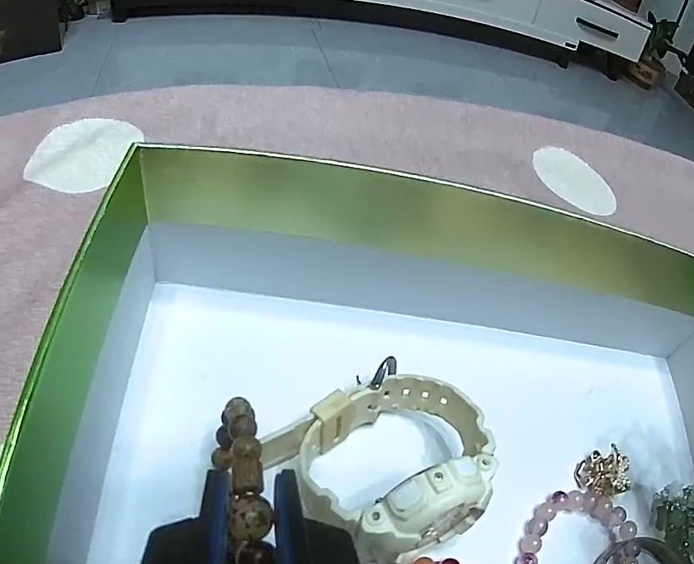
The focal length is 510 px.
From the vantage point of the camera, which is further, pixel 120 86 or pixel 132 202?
pixel 120 86

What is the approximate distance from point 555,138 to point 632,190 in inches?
2.90

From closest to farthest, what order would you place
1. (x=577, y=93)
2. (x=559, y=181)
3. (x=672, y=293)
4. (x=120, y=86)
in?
1. (x=672, y=293)
2. (x=559, y=181)
3. (x=120, y=86)
4. (x=577, y=93)

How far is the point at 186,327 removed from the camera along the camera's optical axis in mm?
191

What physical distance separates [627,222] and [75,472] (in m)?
0.360

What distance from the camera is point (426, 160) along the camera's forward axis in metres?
0.305

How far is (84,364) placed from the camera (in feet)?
0.405

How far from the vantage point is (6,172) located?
23.3 cm

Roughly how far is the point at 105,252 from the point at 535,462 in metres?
0.176

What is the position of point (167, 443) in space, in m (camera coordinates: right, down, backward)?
(-0.061, 0.055, -0.161)

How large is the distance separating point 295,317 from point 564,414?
126 mm

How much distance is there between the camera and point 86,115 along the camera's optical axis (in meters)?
0.273

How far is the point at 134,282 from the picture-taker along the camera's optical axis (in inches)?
6.57

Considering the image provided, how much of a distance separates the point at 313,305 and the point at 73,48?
145.2cm

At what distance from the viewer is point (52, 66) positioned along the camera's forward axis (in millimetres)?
1147

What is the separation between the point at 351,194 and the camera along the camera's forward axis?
0.169 metres

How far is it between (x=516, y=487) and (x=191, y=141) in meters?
0.239

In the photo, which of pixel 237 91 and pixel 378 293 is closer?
pixel 378 293

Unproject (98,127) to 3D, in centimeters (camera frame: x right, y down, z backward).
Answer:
(-14.2, -9.7, -26.6)

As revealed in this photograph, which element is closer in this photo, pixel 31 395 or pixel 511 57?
pixel 31 395

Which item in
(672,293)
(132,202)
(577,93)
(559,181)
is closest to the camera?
(132,202)

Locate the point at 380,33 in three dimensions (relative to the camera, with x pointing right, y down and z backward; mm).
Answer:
(142, -830, -1556)

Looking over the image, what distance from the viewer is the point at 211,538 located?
84 millimetres
